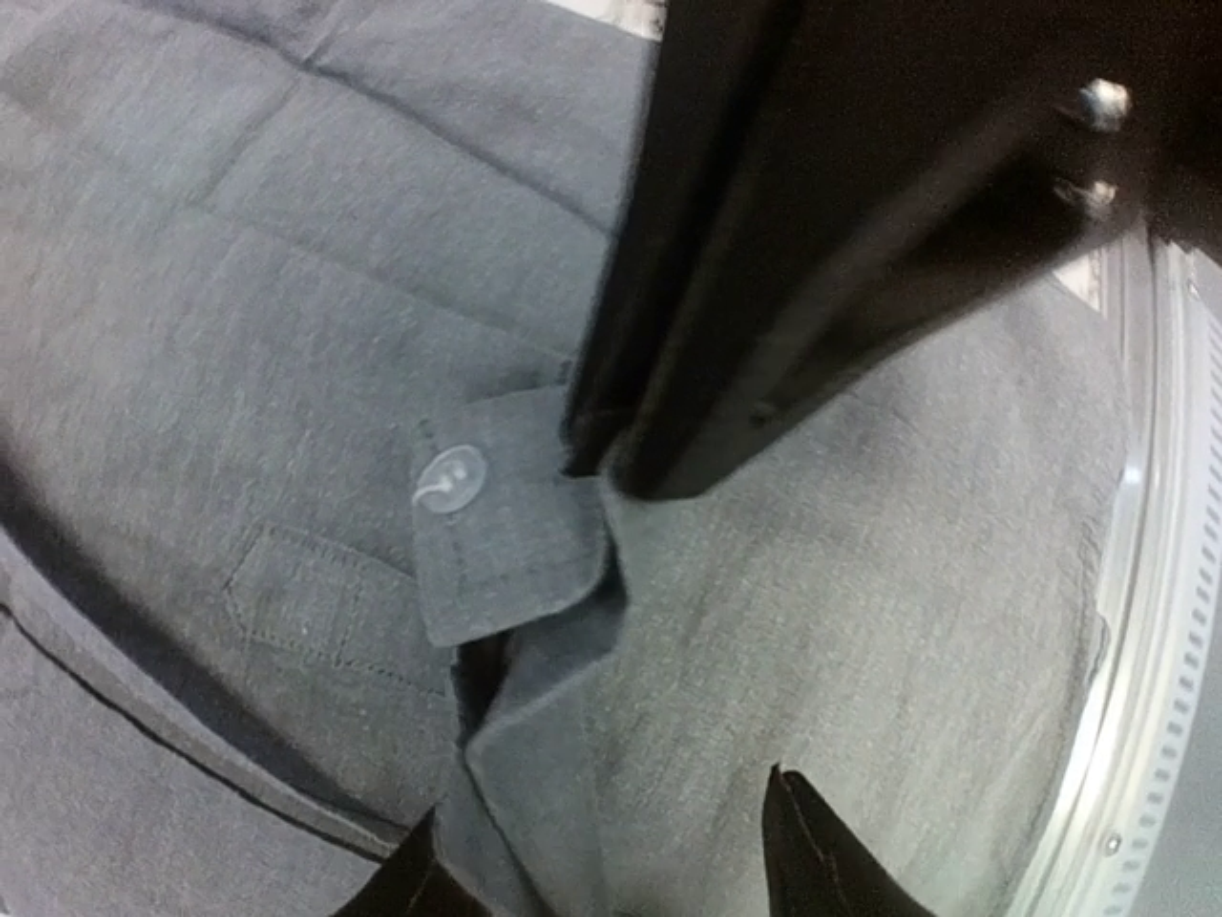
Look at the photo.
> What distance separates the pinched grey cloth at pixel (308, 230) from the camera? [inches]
Close to 5.7 inches.
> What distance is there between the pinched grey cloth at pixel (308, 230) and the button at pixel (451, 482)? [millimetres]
The distance is about 108 millimetres.
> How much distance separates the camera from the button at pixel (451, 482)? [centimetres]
Around 8.3 centimetres.
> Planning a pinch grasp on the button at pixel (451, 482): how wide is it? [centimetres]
My estimate is 1.0 centimetres.
